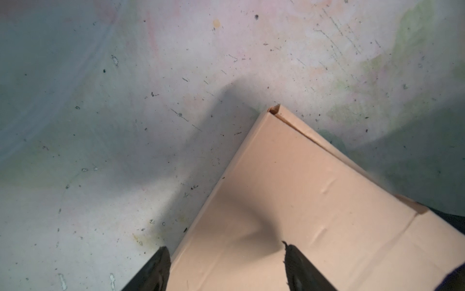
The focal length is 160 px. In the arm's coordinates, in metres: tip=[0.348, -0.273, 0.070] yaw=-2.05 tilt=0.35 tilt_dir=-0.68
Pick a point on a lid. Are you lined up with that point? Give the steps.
Lid: at (302, 201)
Spot straight below the gripper: (226, 238)
Gap right in the image ≈ 0.047 m
Gap up in the image ≈ 0.023 m
Image right, in the arm's axes = (cos(yaw), sin(yaw)) = (cos(-2.05), sin(-2.05)) = (-0.461, -0.887)
Image up, in the arm's axes = (-sin(yaw), cos(yaw)) = (0.887, -0.461)
Move = gap right × image right + gap up × image up = 0.047 × (-0.461, -0.887) + 0.023 × (0.887, -0.461) = (-0.001, -0.052) m
Goal = tip + move = (0.348, -0.273) + (-0.001, -0.052) = (0.347, -0.325) m
Distance to move = √((-0.001)² + (-0.052)²) = 0.052 m
Lined up (within 0.02 m)? 0.052 ≥ 0.02, so no
